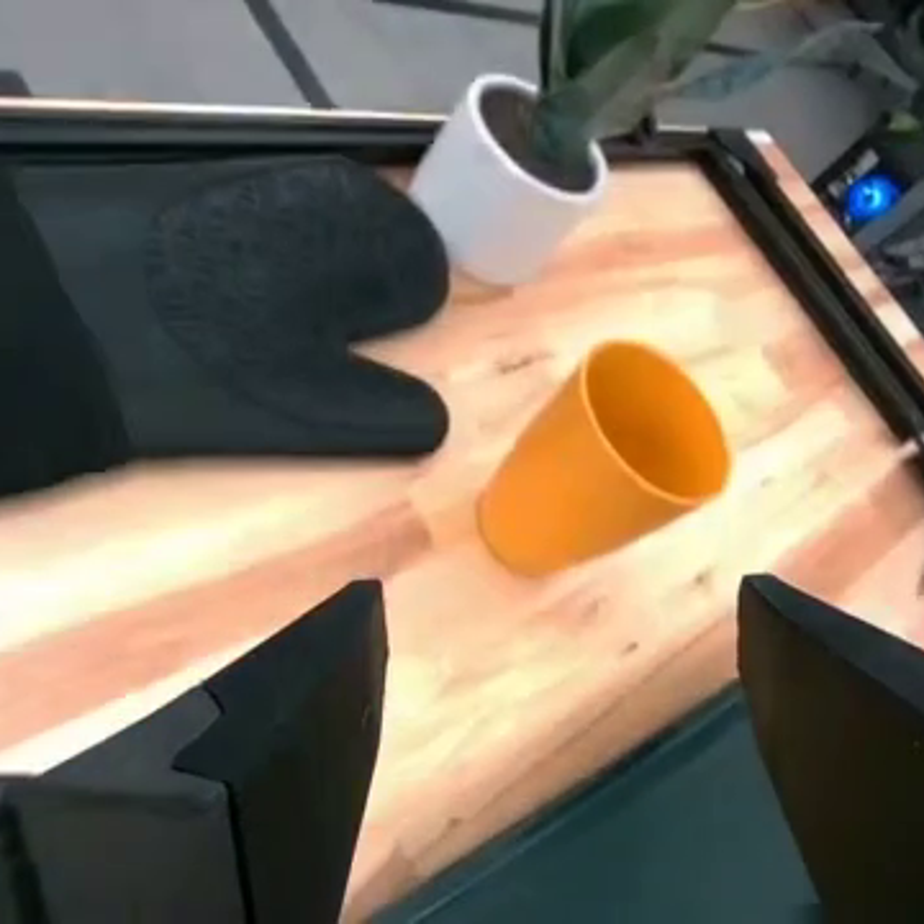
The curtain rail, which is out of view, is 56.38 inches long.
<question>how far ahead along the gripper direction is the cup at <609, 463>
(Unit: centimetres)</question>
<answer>20.1 cm</answer>
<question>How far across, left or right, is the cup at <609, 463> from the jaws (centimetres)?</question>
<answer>Right by 3.7 cm</answer>
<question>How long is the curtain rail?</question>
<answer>The curtain rail is 56.38 inches long.</answer>
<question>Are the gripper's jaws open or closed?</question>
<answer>Open, holding nothing</answer>
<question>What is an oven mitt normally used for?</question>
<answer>It protects a hand when holding hot things.</answer>
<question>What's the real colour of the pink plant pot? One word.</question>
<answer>White</answer>
